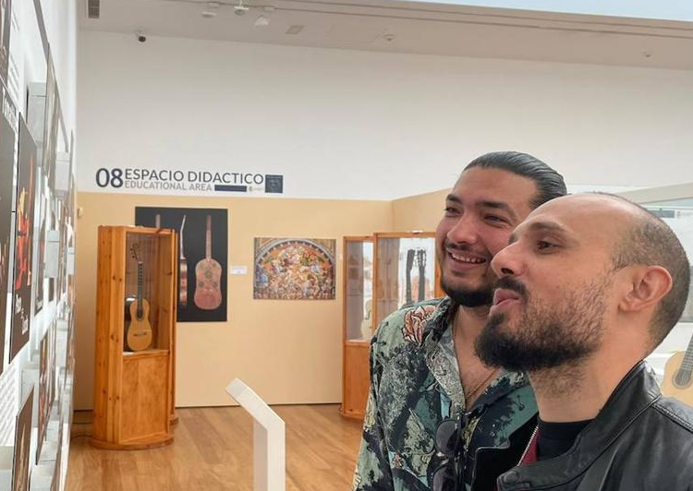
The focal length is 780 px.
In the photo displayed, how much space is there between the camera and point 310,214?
1041cm

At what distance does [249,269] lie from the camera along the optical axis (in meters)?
10.2

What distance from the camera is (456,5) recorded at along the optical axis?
8.67m

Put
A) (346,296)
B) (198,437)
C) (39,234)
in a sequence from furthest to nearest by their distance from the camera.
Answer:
(346,296) → (198,437) → (39,234)

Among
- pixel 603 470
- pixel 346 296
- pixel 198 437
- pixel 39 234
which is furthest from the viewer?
pixel 346 296

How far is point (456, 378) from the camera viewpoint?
1.88m

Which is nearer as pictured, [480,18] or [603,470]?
[603,470]

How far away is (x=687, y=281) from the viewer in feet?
4.94

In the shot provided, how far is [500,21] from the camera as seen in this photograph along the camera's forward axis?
368 inches

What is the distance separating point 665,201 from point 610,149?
23.7 feet

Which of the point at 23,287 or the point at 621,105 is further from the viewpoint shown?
the point at 621,105

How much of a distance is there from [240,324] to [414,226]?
8.51 ft

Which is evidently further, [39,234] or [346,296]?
[346,296]

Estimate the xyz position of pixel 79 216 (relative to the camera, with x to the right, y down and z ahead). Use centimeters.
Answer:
(-329, -36, 927)

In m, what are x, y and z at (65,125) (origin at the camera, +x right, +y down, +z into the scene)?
(-1.48, -0.63, 3.97)

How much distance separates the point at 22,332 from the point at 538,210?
108cm

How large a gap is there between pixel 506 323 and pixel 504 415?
35 centimetres

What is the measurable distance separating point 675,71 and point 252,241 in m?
6.77

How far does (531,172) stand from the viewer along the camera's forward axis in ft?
6.39

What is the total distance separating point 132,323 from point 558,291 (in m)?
6.97

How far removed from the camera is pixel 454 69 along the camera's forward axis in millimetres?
10989

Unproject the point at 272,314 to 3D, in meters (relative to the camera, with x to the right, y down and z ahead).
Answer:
(-0.99, 0.91, 10.26)

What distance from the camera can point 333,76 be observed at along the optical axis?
1051cm
